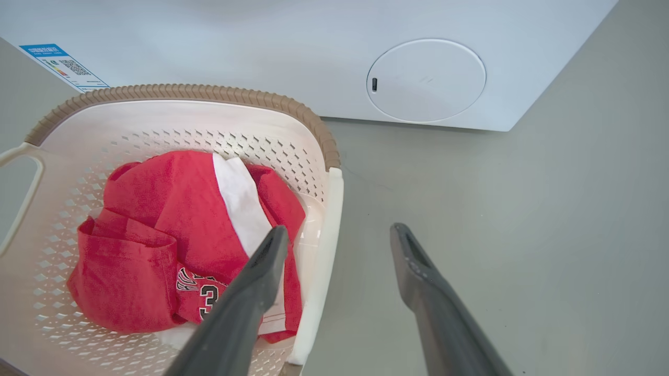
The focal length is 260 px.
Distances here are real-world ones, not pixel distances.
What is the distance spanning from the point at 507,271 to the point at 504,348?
0.070 meters

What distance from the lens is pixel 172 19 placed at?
0.197 metres

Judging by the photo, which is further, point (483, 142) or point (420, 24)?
point (483, 142)

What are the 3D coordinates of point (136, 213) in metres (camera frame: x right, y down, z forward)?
(-0.186, 0.023, 0.236)

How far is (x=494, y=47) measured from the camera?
0.579 feet

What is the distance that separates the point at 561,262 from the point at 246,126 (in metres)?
0.324

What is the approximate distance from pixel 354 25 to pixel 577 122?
29.1cm

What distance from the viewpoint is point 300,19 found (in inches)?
7.11

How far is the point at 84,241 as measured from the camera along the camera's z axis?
0.703 feet

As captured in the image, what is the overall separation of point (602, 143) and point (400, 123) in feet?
0.741

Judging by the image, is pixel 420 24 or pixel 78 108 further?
pixel 78 108

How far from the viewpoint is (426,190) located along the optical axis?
0.288 m

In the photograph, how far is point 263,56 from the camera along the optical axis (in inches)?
8.77

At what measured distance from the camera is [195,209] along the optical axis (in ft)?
0.766

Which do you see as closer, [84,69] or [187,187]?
[187,187]

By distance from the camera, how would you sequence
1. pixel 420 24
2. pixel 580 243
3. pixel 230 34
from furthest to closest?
pixel 580 243
pixel 230 34
pixel 420 24

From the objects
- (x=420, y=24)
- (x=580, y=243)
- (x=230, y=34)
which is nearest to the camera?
(x=420, y=24)

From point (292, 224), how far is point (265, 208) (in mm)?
33

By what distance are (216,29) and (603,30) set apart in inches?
19.03

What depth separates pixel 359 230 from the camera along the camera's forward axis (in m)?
0.284

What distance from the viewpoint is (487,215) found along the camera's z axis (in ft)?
0.884

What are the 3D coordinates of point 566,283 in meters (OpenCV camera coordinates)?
(0.227, 0.092, 0.238)

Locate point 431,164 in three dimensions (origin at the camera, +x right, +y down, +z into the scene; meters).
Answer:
(0.115, -0.028, 0.296)
